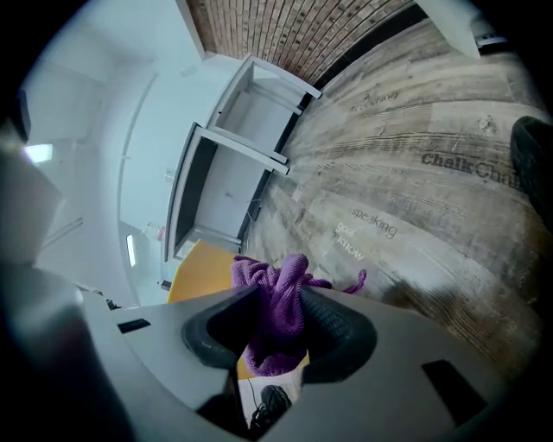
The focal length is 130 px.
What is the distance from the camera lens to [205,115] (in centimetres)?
113.8

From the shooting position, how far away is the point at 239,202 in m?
1.68

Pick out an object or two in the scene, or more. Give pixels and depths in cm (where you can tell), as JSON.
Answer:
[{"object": "cloth", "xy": [276, 294], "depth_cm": 9.8}, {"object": "bin", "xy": [203, 268]}]

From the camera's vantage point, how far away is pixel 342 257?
279 mm

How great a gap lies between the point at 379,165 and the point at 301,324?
1.147 ft

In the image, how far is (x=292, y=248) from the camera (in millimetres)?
500

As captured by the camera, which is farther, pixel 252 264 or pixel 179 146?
pixel 179 146

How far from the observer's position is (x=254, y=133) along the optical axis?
1366 mm

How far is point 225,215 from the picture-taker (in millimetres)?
1704

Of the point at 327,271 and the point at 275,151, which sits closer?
the point at 327,271

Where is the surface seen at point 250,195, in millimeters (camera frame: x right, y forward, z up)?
(-391, 1678, 362)

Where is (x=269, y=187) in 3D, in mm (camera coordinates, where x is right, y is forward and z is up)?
(-114, 1363, 376)

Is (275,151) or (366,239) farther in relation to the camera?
(275,151)

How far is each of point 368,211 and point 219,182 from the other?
165.4 cm

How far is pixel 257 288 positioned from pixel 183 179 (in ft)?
3.40

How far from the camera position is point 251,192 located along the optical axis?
5.477 feet

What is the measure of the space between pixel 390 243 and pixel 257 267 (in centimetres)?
22.7

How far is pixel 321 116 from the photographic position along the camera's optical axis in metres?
0.70
